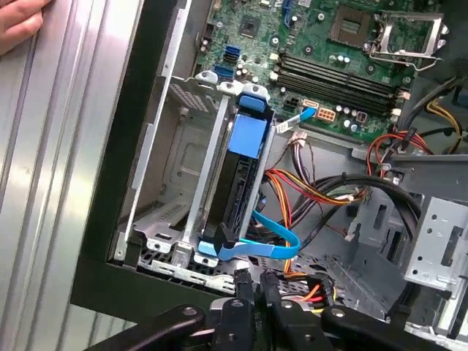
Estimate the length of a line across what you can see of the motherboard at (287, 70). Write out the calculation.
Real size: about 25.8 cm
Endpoints: (194, 70), (415, 70)
Size in the image = 415 - 194 = 221 px
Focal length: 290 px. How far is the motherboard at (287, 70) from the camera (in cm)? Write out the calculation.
Distance from the camera = focal length * real size / size in the image = 290 * 25.8 / 221 = 33.9 cm
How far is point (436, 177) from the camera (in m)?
0.251
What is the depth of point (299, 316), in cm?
10.3
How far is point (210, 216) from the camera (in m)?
0.211
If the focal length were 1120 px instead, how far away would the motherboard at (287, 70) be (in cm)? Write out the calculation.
Distance from the camera = focal length * real size / size in the image = 1120 * 25.8 / 221 = 130.8 cm
